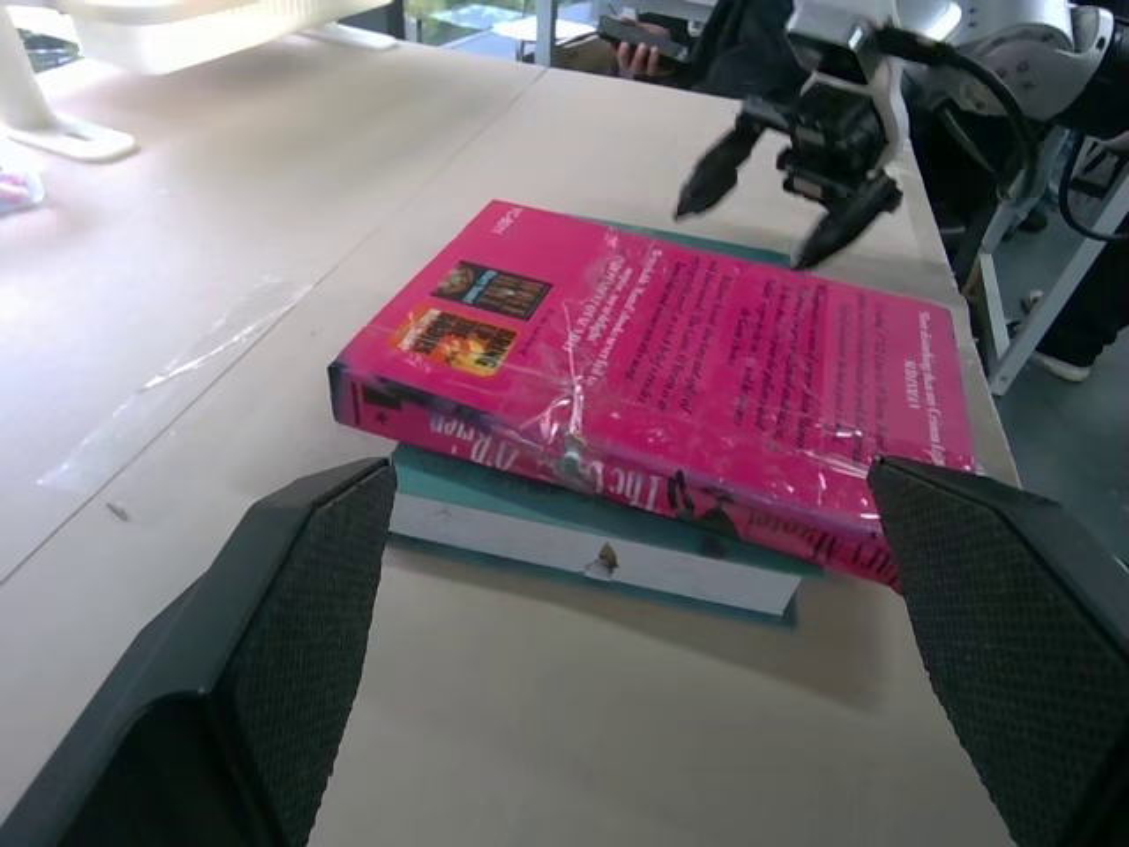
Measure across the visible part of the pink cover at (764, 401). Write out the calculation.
Real span: about 22.4 cm
Edges: (397, 295), (973, 462)
Span in the image = sqrt((973 - 397)^2 + (462 - 295)^2) = 600 px
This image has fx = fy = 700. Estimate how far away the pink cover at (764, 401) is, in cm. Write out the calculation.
Depth = focal length * real span / span in the image = 700 * 22.4 / 600 = 26.1 cm
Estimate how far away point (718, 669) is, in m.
0.23
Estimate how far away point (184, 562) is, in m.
0.24
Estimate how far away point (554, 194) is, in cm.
48.6
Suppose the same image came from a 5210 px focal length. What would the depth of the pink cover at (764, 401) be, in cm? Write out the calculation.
Depth = focal length * real span / span in the image = 5210 * 22.4 / 600 = 194.5 cm
